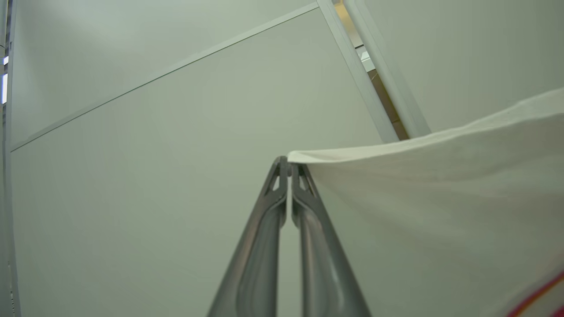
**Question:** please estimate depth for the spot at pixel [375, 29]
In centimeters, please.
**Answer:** 46.4

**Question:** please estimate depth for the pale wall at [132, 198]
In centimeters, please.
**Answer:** 50.6

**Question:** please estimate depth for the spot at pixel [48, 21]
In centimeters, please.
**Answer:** 64.5

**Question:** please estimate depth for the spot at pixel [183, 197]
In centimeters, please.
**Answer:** 48.1

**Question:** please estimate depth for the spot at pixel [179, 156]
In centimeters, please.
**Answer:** 50.1

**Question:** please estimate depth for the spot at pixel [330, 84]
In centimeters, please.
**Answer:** 46.3

